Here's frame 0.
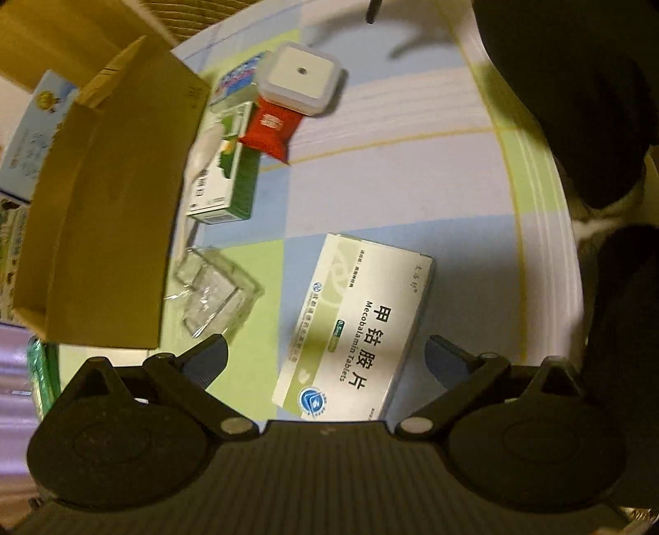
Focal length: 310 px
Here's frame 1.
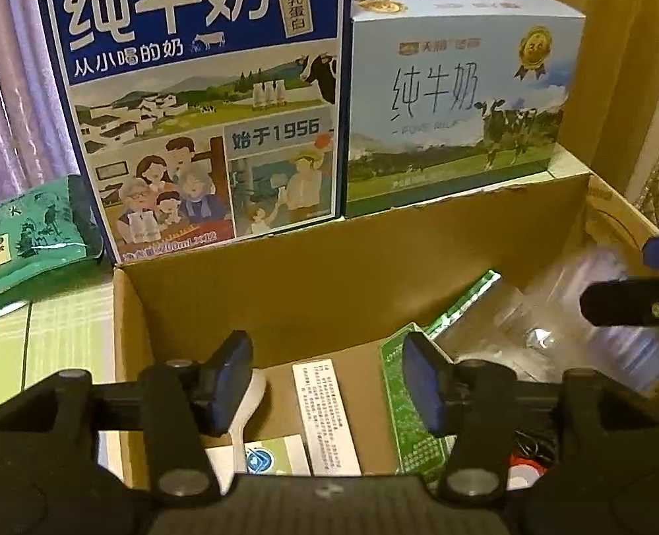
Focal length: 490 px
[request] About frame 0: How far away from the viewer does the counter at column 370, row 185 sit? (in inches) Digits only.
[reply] 9.3
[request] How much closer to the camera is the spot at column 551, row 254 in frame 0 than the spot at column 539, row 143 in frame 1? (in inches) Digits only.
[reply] 13.5
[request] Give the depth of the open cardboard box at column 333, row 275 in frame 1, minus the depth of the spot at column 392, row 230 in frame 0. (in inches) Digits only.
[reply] 3.4
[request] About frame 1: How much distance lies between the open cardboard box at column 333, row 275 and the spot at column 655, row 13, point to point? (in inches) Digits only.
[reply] 32.8
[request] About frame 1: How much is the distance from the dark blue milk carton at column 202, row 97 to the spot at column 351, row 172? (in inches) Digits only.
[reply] 6.3
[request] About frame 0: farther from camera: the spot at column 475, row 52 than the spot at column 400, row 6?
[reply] No
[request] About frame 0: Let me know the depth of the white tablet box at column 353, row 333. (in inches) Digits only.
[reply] 8.1
